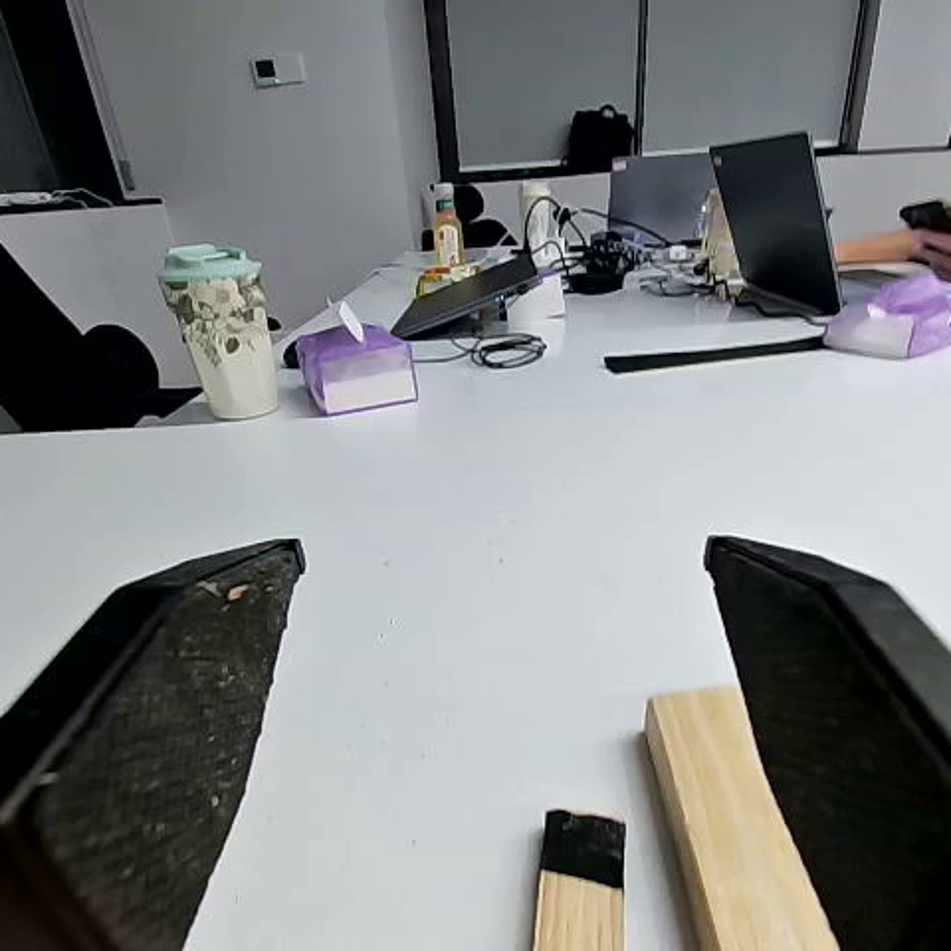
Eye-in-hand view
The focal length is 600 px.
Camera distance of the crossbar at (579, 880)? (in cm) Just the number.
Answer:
17.9
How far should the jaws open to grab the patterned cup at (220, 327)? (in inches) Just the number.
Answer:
2.8
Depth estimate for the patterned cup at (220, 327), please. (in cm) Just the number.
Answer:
50.9
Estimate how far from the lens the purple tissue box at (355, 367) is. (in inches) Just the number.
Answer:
21.6
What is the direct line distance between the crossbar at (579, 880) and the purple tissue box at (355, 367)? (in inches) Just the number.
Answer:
18.4
